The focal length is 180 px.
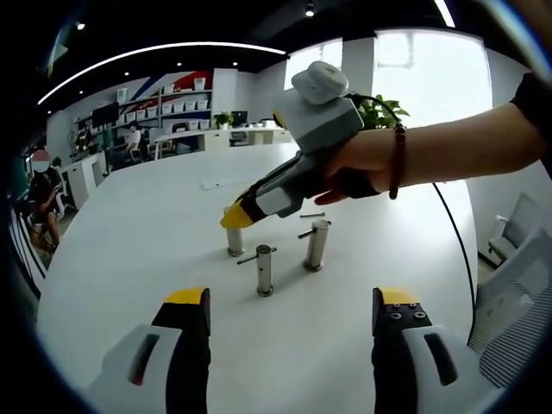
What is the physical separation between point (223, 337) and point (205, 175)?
1.657ft

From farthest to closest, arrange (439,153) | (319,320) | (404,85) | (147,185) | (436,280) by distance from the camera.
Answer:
(404,85) → (147,185) → (436,280) → (319,320) → (439,153)

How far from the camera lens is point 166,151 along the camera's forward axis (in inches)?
134.26

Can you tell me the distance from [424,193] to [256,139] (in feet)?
11.007

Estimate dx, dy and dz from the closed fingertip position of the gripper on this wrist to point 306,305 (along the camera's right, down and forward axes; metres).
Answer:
(0.018, 0.044, 0.061)

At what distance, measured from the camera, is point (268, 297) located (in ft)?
0.601

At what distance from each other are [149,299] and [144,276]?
0.042 m

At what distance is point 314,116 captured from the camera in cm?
13.9

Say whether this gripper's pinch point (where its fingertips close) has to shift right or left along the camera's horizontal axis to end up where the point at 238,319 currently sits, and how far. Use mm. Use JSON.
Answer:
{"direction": "left", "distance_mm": 52}

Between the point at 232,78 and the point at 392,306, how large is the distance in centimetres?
585.8

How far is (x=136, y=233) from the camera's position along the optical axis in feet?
0.814

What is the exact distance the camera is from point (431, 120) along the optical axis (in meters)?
1.563

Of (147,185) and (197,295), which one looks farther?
(147,185)

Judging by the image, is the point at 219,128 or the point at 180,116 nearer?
the point at 219,128

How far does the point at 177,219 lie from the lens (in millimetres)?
304

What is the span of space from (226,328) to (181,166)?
687mm

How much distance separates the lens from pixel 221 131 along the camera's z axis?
252.5 centimetres

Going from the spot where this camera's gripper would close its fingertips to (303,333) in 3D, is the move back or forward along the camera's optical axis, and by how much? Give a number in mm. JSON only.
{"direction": "forward", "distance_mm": 31}

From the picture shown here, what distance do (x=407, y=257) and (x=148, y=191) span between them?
2.084 feet

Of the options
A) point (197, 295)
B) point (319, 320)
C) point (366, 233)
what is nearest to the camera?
point (197, 295)

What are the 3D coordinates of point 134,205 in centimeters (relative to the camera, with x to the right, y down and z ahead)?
(-37.8, -1.1, 33.3)

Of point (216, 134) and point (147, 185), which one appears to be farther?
point (216, 134)

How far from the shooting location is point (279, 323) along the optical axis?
0.155m

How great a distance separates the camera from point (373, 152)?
5.47 inches

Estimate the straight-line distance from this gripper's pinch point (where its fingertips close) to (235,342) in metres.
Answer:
0.083

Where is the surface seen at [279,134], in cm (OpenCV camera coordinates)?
(-13.1, -137.7, 315.0)

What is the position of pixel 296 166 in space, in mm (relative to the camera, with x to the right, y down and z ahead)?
(8, -39, 164)
